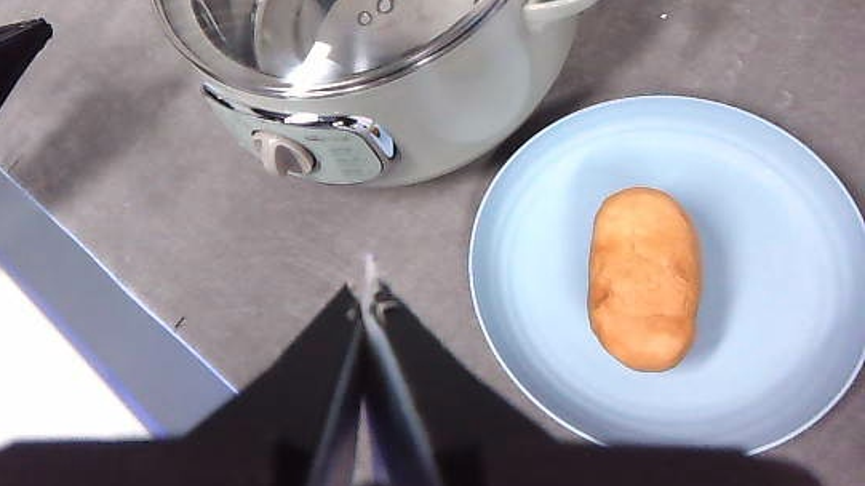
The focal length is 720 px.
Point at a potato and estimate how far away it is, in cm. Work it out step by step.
Position in the image: (646, 275)
Endpoints: (641, 370), (648, 187)
Apparent size = √((648 - 641)² + (370 - 187)²) = 183 px
True size ≈ 9.0 cm
Distance from the camera = focal length × true size / apparent size = 720 × 9.0 / 183 = 35.4 cm
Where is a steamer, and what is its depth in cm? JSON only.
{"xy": [482, 98], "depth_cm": 38.9}
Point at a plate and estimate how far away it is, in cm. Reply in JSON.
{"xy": [769, 211], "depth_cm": 39.2}
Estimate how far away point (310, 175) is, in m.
0.421
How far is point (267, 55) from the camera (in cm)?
47.8
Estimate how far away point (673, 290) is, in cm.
34.5
